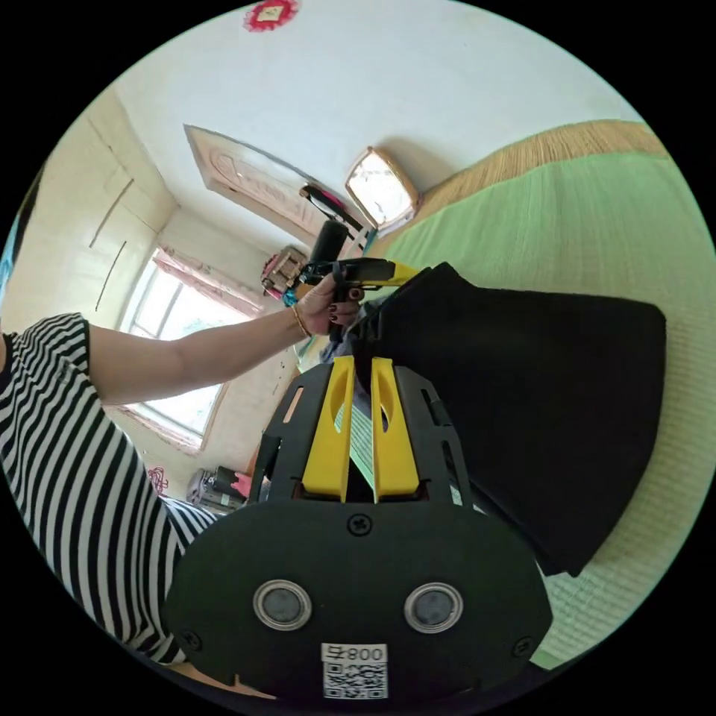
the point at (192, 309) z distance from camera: 262 centimeters.
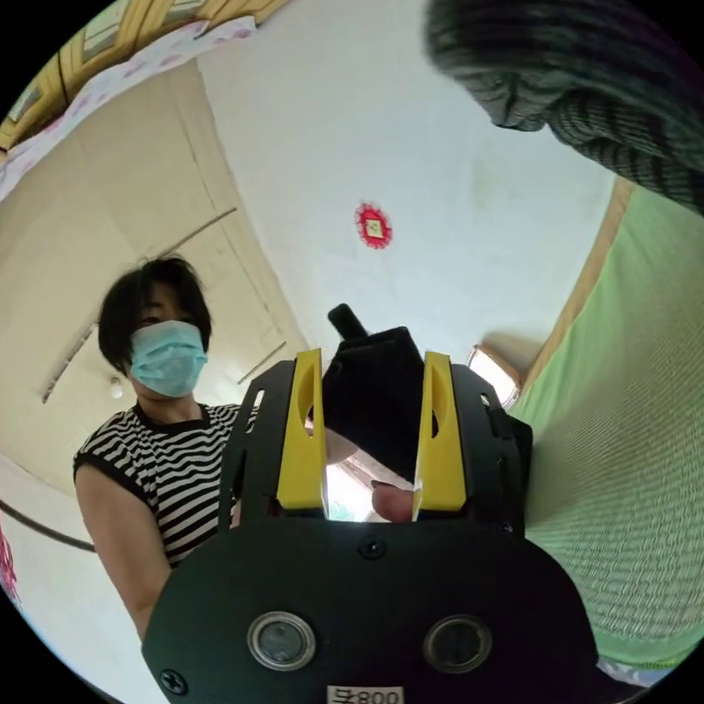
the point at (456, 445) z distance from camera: 7 centimeters.
